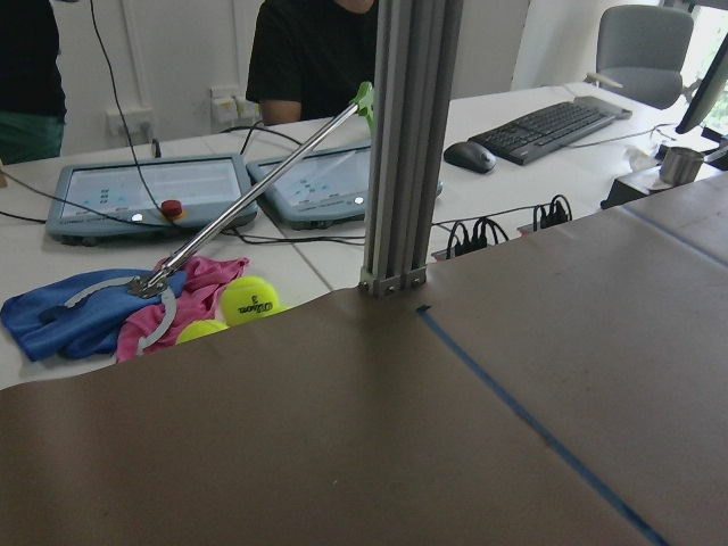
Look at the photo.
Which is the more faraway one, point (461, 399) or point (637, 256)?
Point (637, 256).
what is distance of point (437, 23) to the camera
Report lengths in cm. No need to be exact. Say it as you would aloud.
Forty-one centimetres.
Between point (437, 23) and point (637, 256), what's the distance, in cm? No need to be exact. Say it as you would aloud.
Forty-four centimetres.
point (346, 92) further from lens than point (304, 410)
Yes.
